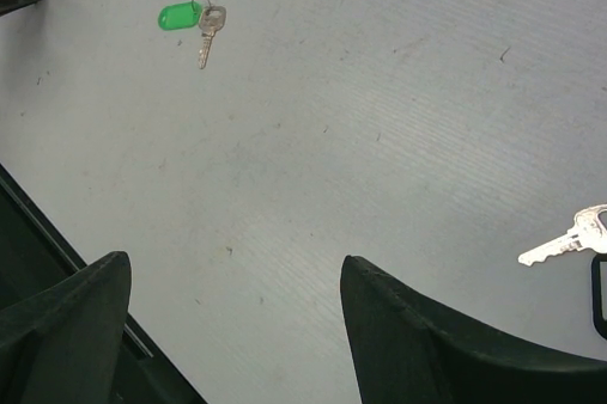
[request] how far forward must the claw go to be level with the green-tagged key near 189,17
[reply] 30.9 centimeters
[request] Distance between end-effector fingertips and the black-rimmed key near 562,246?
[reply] 20.4 centimeters
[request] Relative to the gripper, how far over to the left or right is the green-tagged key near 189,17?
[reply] 4.4 centimeters left
